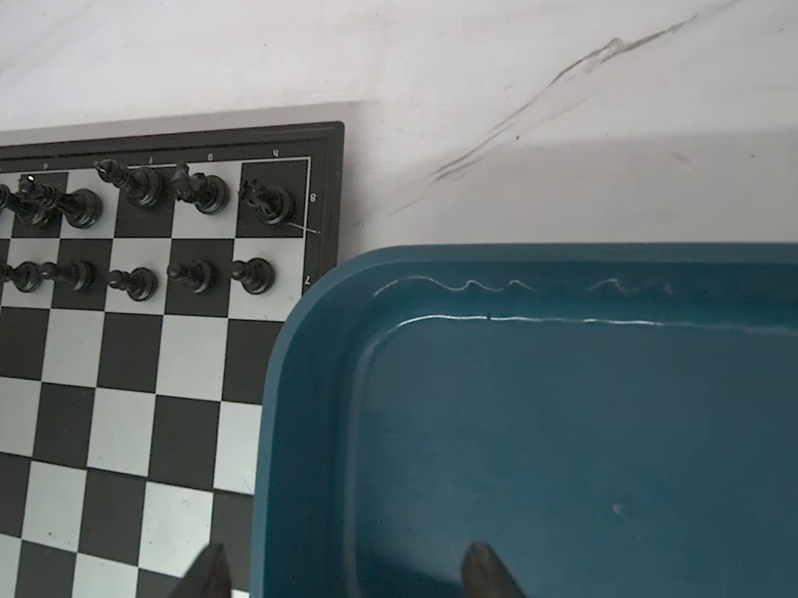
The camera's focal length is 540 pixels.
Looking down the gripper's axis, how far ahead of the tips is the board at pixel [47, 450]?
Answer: 14.5 centimetres
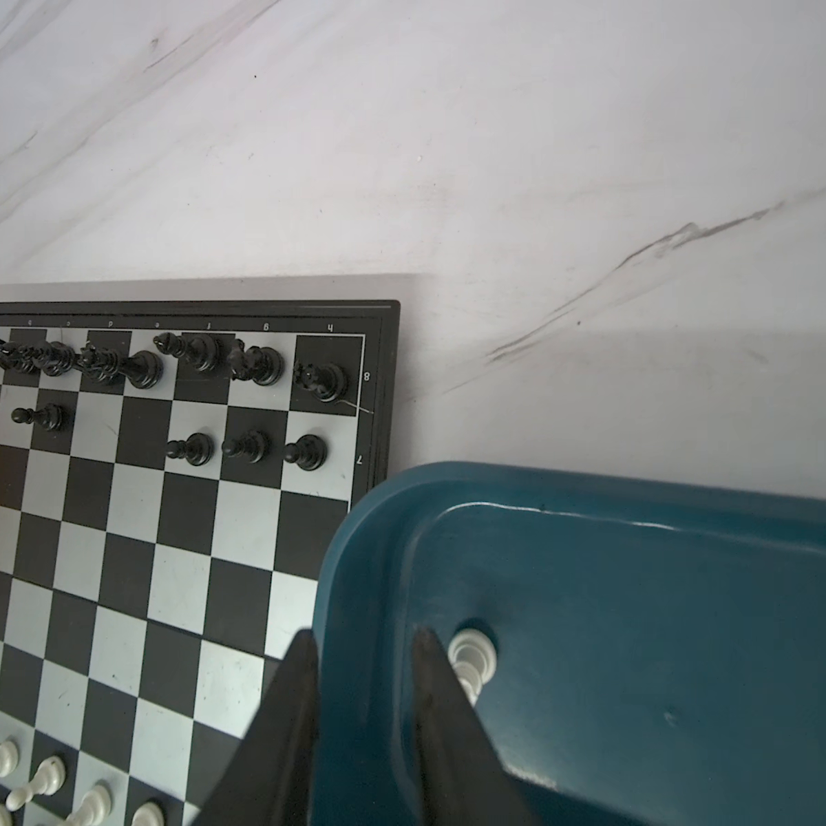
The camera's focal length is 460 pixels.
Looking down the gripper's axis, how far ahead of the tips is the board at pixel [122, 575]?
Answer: 12.1 centimetres
